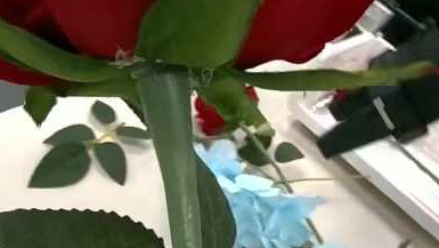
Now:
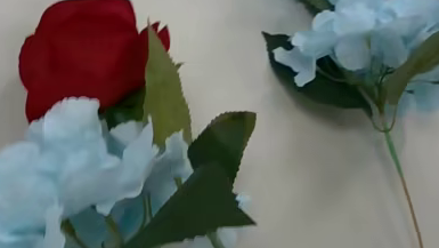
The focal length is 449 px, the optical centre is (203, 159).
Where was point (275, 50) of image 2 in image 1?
out of view
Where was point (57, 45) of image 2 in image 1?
out of view
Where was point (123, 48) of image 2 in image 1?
out of view
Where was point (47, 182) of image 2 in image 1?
out of view
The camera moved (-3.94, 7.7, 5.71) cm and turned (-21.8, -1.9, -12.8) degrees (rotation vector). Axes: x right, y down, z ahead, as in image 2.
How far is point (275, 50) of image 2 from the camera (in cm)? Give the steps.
In image 1: out of view, so can't triangulate
Depth ≈ 38.9 cm
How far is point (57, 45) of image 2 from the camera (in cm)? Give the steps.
In image 1: out of view, so can't triangulate
Depth ≈ 23.0 cm
